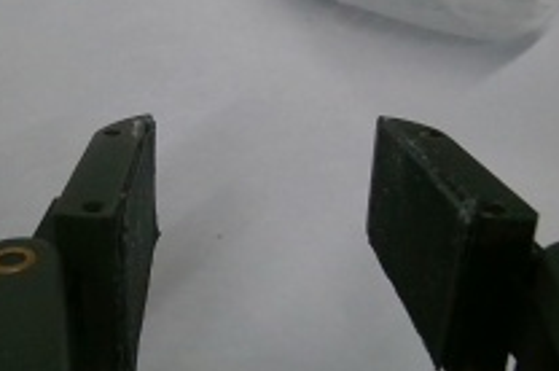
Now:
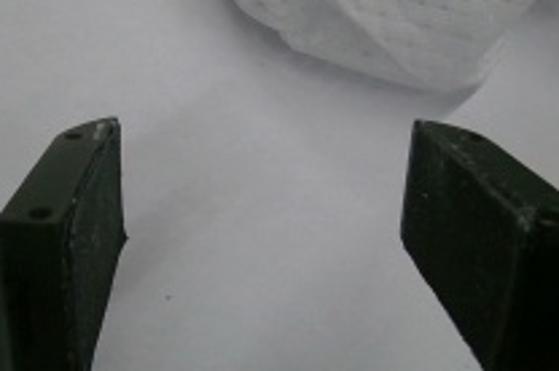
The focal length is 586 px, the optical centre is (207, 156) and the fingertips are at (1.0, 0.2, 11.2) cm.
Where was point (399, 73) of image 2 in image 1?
[450, 21]
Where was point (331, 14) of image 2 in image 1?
out of view
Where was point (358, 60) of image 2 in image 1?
[407, 9]
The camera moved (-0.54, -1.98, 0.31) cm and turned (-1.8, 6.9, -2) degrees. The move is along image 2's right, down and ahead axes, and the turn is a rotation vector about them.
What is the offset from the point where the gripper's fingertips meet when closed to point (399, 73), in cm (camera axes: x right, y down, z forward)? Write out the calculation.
Same point in image 1: (450, 21)
Lens distortion: small
With the camera's turn undone = (450, 21) rotated by (1.8, -6.9, 2) degrees = (377, 15)
Shift in y = 15 − 73 = -58 px
Pixels from centre = 15 − 156 = -141 px
Depth = (focal length × move down − pixels from centre × move ahead) ÷ shift = (586 × (-1.98) − (-141) × 0.31) ÷ (-58) = (-1160.28 − (-43.71)) ÷ (-58) = -1116.57 ÷ (-58) = 19.3 cm
Right of the camera = (x − centre x) × depth ÷ focal length = (399 − 207) × 19.3 ÷ 586 = 6.3 cm
Down from the camera = (y − centre y) × depth ÷ focal length = (73 − 156) × 19.3 ÷ 586 = -2.7 cm
From the fingertips = (right, down, depth) − fingertips = (6.3, -2.7, 19.3) − (1.0, 0.2, 11.2) = (5.3, -2.9, 8.1) cm
Between the fingers? no
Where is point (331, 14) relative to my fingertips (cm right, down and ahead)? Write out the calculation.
Same point in image 1: out of view, so can't triangulate
Estimated depth ≈ 17.3 cm
Right of the camera = (x − centre x) × depth ÷ focal length = (331 − 207) × 17.3 ÷ 586 = 3.7 cm
Down from the camera = (y − centre y) × depth ÷ focal length = (14 − 156) × 17.3 ÷ 586 = -4.2 cm
From the fingertips = (right, down, depth) − fingertips = (3.7, -4.2, 17.3) − (1.0, 0.2, 11.2) = (2.7, -4.4, 6.1) cm
Between the fingers? no
